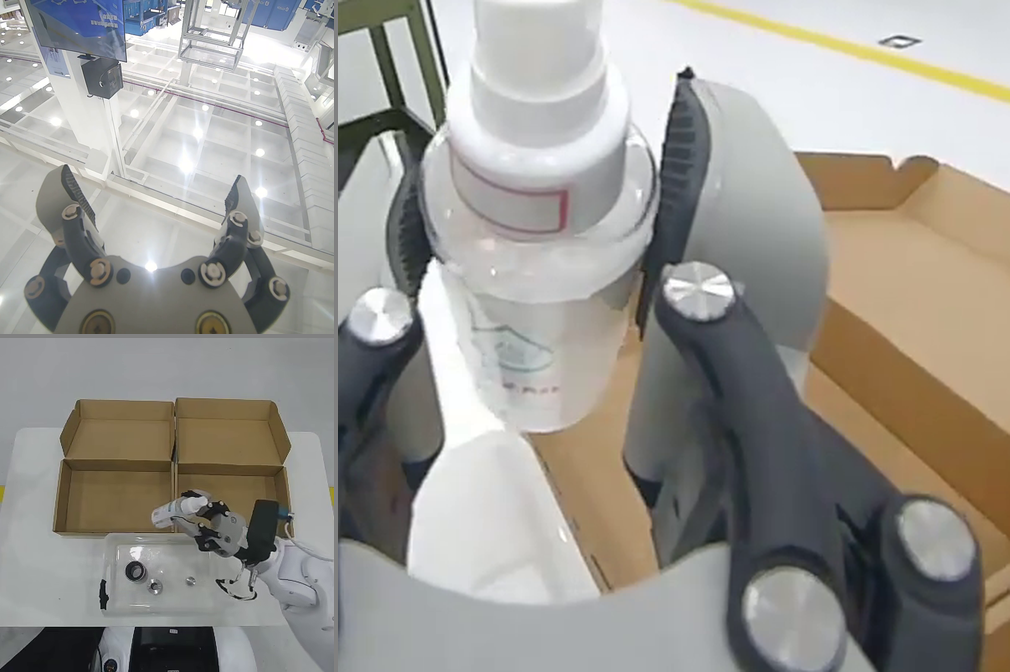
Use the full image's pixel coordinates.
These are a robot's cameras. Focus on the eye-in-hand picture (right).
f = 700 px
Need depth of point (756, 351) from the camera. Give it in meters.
0.088 metres
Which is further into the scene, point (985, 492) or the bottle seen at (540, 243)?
point (985, 492)
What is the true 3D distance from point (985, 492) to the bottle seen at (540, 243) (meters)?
0.385 metres
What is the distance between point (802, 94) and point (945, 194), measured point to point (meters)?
1.695 metres
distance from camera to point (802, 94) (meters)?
2.209 metres
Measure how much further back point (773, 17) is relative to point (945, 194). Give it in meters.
2.143 metres
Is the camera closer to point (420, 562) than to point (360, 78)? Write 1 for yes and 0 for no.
1
